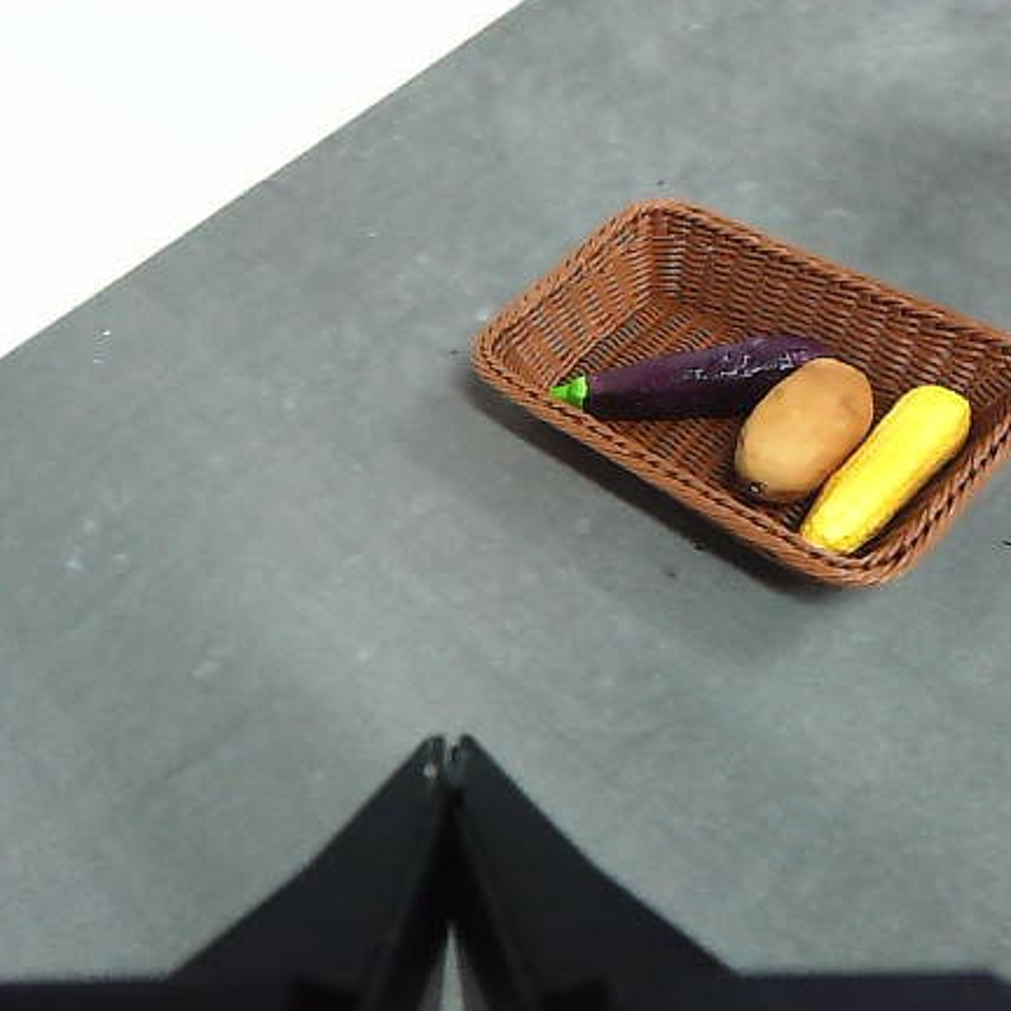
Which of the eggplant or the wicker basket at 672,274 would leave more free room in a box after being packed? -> the eggplant
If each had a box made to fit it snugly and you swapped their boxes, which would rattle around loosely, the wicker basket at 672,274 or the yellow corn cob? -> the yellow corn cob
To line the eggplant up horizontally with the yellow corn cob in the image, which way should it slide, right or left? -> right
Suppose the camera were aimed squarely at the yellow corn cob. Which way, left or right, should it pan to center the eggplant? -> left
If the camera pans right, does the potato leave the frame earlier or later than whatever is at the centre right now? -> later
